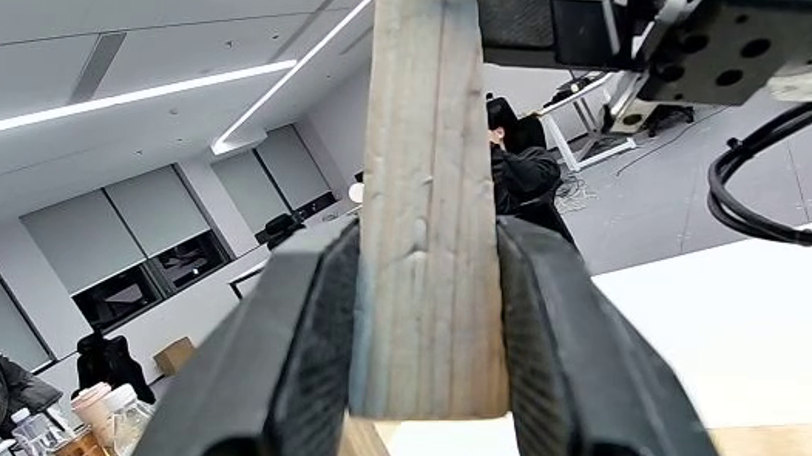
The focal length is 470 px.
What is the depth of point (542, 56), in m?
0.17
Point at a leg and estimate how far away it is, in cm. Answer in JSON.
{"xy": [423, 87], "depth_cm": 10.5}
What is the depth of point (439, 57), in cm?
10.9
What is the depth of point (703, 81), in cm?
16.3
